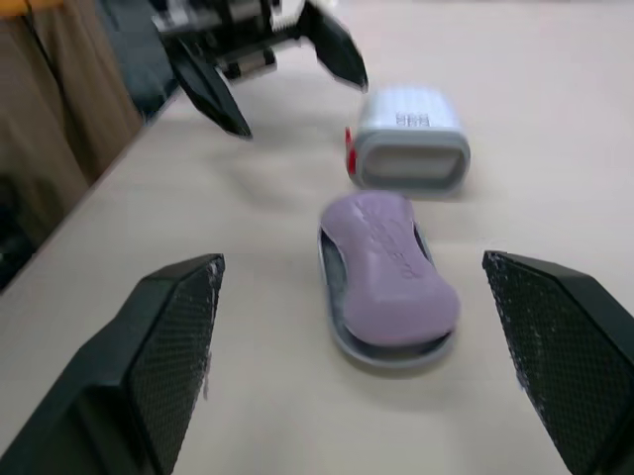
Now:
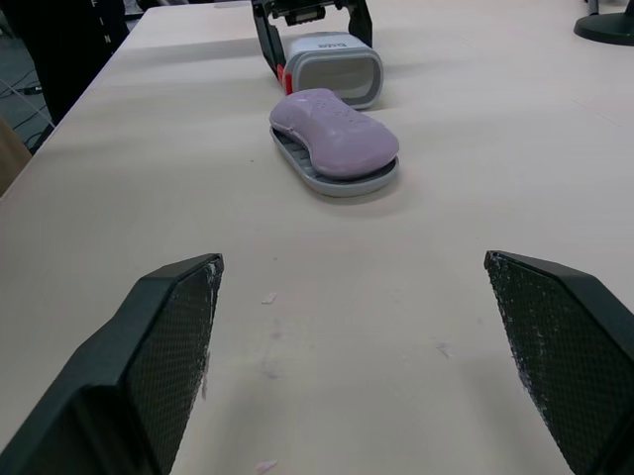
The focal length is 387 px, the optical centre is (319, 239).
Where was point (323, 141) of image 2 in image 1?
[361, 292]
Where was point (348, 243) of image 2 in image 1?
[351, 451]
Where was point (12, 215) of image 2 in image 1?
[40, 277]
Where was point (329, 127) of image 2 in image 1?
[374, 273]
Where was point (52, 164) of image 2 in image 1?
[98, 212]
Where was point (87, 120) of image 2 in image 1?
[151, 153]
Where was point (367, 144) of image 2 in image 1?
[413, 316]
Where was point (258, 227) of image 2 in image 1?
[258, 381]
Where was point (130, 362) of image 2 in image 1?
on the gripper
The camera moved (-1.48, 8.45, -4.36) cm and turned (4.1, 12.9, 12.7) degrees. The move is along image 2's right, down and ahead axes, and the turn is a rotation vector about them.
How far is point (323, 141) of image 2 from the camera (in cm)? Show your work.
In image 1: (361, 292)
Lens distortion: small
Without the rotation = (361, 292) rotated by (-4.1, -12.9, -12.7) degrees = (288, 319)
Shift in y = 319 - 141 = 178 px
Pixels from centre = 319 - 239 = 80 px
Depth = (focal length × move down - pixels from centre × move ahead) / shift = (387 × 8.45 - 80 × (-4.36)) / 178 = (3270.15 - (-348.8)) / 178 = 3618.95 / 178 = 20.3 cm
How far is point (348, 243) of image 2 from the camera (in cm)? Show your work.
In image 1: (351, 451)
Lens distortion: small
Without the rotation = (351, 451) rotated by (-4.1, -12.9, -12.7) degrees = (315, 484)
Shift in y = 484 - 243 = 241 px
Pixels from centre = 484 - 239 = 245 px
Depth = (focal length × move down - pixels from centre × move ahead) / shift = (387 × 8.45 - 245 × (-4.36)) / 241 = (3270.15 - (-1068.2)) / 241 = 4338.35 / 241 = 18.0 cm
